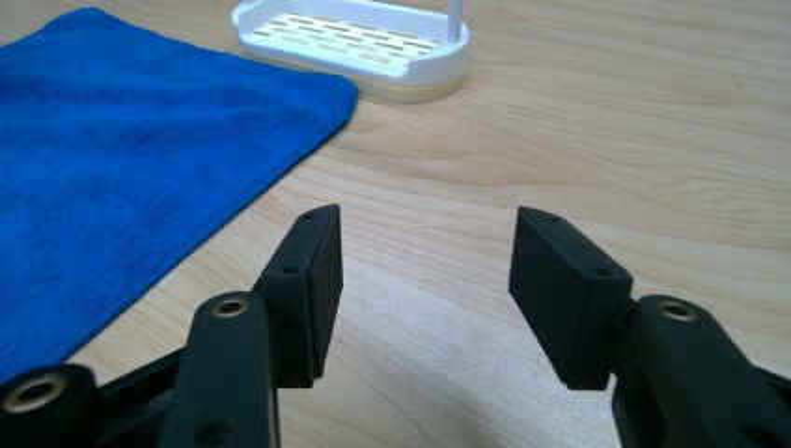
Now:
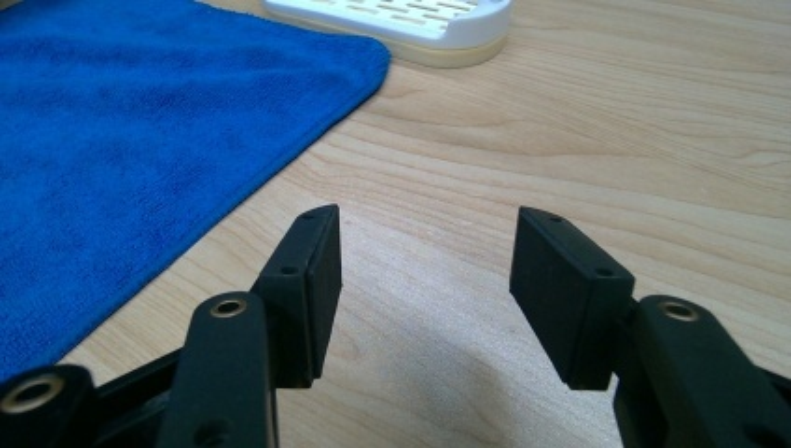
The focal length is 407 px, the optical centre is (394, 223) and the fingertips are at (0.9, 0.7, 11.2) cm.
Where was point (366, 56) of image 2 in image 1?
[335, 93]
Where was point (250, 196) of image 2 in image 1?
[221, 228]
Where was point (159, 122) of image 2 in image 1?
[138, 158]
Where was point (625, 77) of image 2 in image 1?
[575, 110]
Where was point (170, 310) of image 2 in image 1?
[141, 339]
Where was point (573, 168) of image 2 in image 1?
[522, 198]
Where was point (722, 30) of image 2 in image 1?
[666, 65]
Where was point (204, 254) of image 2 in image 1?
[175, 285]
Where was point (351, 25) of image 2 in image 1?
[322, 63]
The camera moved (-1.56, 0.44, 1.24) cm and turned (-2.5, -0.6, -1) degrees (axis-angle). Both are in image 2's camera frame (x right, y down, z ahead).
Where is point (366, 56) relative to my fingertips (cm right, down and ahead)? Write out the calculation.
Match in image 1: (335, 93)
Lens distortion: small
With the camera's turn undone = (335, 93) rotated by (2.5, 0.6, 1) degrees = (341, 72)
Parallax in x = 341 - 366 = -25 px
Pixels from centre = 341 - 394 = -53 px
Depth = (focal length * move right - pixels from centre * move ahead) / parallax = (407 * (-1.56) - (-53) * 1.24) / (-25) = (-634.92 - (-65.72)) / (-25) = -569.2 / (-25) = 22.8 cm
Right of the camera = (x - centre x) * depth / focal length = (366 - 394) * 22.8 / 407 = -1.6 cm
Down from the camera = (y - centre y) * depth / focal length = (56 - 223) * 22.8 / 407 = -9.4 cm
Offset = (right, down, depth) - fingertips = (-1.6, -9.4, 22.8) - (0.9, 0.7, 11.2) = (-2.5, -10.1, 11.6) cm
Between the fingers? no
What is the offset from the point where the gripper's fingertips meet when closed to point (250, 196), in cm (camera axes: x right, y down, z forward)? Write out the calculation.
Match in image 1: (221, 228)
Lens distortion: small
With the camera's turn undone = (221, 228) rotated by (2.5, 0.6, 1) degrees = (226, 207)
Parallax in x = 226 - 250 = -24 px
Pixels from centre = 226 - 394 = -168 px
Depth = (focal length * move right - pixels from centre * move ahead) / parallax = (407 * (-1.56) - (-168) * 1.24) / (-24) = (-634.92 - (-208.32)) / (-24) = -426.6 / (-24) = 17.8 cm
Right of the camera = (x - centre x) * depth / focal length = (250 - 394) * 17.8 / 407 = -6.3 cm
Down from the camera = (y - centre y) * depth / focal length = (196 - 223) * 17.8 / 407 = -1.2 cm
Offset = (right, down, depth) - fingertips = (-6.3, -1.2, 17.8) - (0.9, 0.7, 11.2) = (-7.2, -1.9, 6.6) cm
Between the fingers? no
